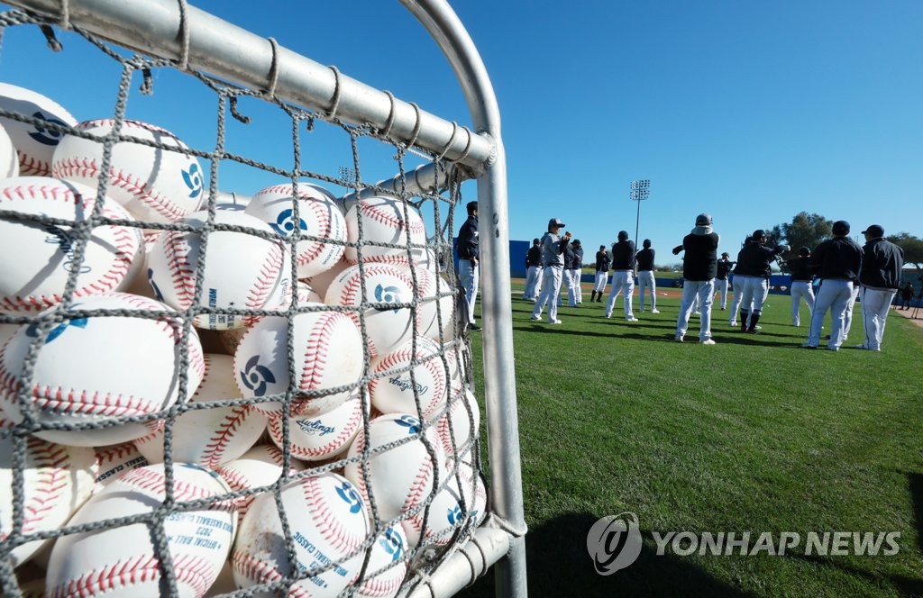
distance from camera to the white baseball at (135,169) (mm)?
245

Is pixel (468,505) farther from the camera than pixel (59,260)? (Y/N)
Y

If I'm looking through this camera, how far away is pixel (10,288) (mm)?
199

Can you measure the white baseball at (135,169) to pixel (468,505) (mm)?
236

Camera distance of pixel (16,302) (mm)?
202

Between pixel (10,288) and pixel (59,260), how far is it (mm)?
19

